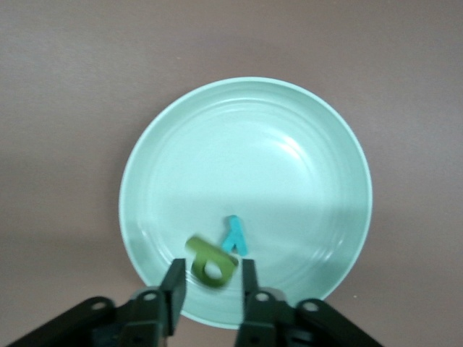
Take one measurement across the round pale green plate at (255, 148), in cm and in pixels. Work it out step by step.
True size ≈ 19.5 cm
Opposite edges: (124, 239), (364, 157)
Size in pixels = √((364 − 124)² + (239 − 157)²) = 254 px
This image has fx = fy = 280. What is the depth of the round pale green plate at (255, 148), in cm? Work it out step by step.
Distance = focal length × true size / size in pixels = 280 × 19.5 / 254 = 21.5 cm
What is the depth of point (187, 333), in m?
0.248
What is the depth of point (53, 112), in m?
0.214
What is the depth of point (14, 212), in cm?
21.8
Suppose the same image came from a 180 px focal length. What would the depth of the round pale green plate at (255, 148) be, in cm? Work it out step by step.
Distance = focal length × true size / size in pixels = 180 × 19.5 / 254 = 13.8 cm
